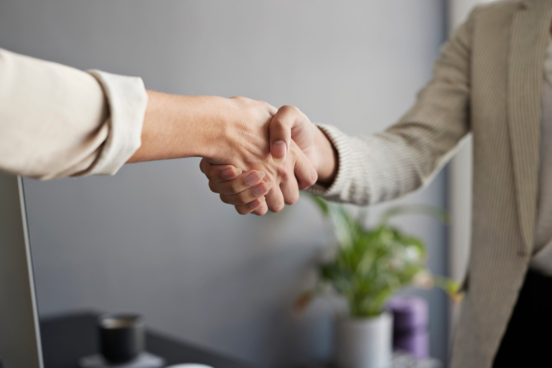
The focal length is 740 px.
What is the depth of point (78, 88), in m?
0.825
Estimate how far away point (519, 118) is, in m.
1.280
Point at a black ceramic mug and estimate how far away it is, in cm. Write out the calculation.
Position in the image: (121, 336)
Opposite edges: (119, 363), (122, 314)
Span in the image = sqrt((122 - 119)**2 + (363 - 314)**2) = 49 px
Physical span ~ 9.0 cm
Distance from the camera = focal length * physical span / span in the image = 740 * 9.0 / 49 = 135.9 cm
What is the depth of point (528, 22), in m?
1.321
